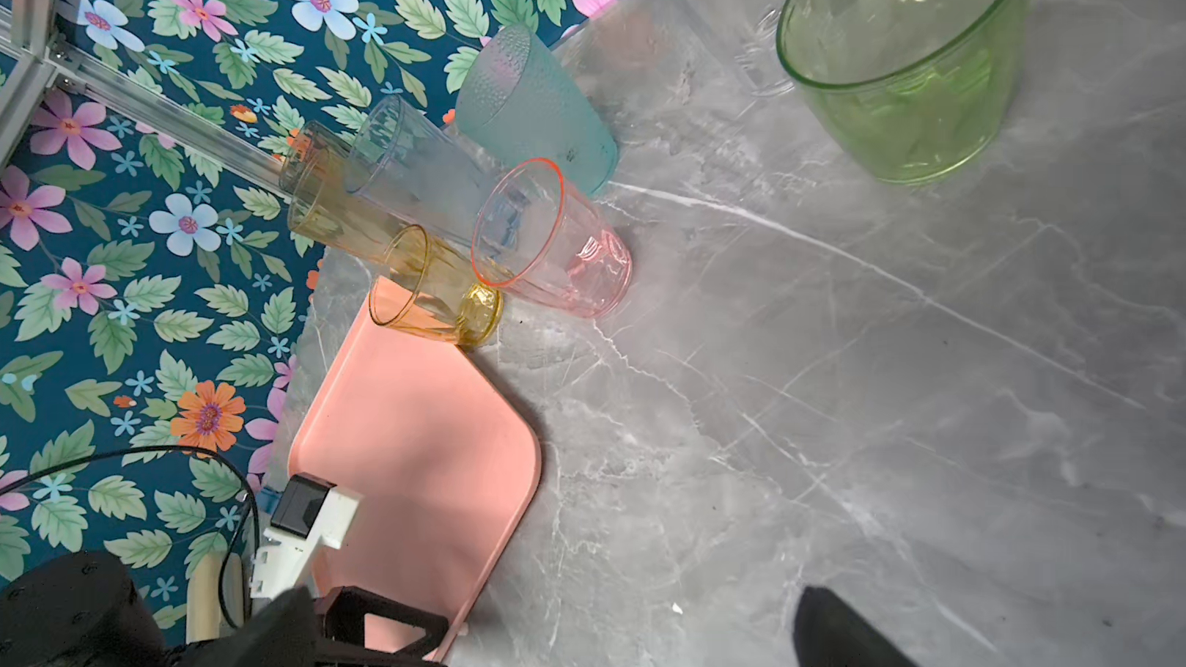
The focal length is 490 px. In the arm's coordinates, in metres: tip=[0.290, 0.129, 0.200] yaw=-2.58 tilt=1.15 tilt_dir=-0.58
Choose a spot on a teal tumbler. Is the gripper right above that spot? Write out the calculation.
Teal tumbler: pixel (526, 113)
Going straight down, the gripper lands at: (840, 620)
Error right in the picture ~ -0.085 m
Error up in the picture ~ 0.278 m
Picture right, in the arm's axes = (cos(yaw), sin(yaw)) = (cos(-2.58), sin(-2.58)) = (-0.846, -0.533)
Picture up, in the arm's axes = (-sin(yaw), cos(yaw)) = (0.533, -0.846)
Move = error right * picture right + error up * picture up = -0.085 * (-0.846, -0.533) + 0.278 * (0.533, -0.846) = (0.220, -0.190) m
New position = tip + move = (0.290, 0.129) + (0.220, -0.190) = (0.510, -0.061) m
Length of the move = sqrt(0.220**2 + (-0.190)**2) = 0.291 m
Lined up (within 0.02 m)? 0.291 >= 0.02, so no
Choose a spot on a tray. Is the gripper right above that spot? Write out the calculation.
Tray: pixel (409, 430)
Going straight down, the gripper lands at: (840, 620)
Error right in the picture ~ -0.341 m
Error up in the picture ~ 0.157 m
Picture right, in the arm's axes = (cos(yaw), sin(yaw)) = (cos(-2.58), sin(-2.58)) = (-0.846, -0.533)
Picture up, in the arm's axes = (-sin(yaw), cos(yaw)) = (0.533, -0.846)
Move = error right * picture right + error up * picture up = -0.341 * (-0.846, -0.533) + 0.157 * (0.533, -0.846) = (0.372, 0.049) m
New position = tip + move = (0.290, 0.129) + (0.372, 0.049) = (0.662, 0.178) m
Length of the move = sqrt(0.372**2 + 0.049**2) = 0.375 m
Lined up (within 0.02 m)? 0.375 >= 0.02, so no
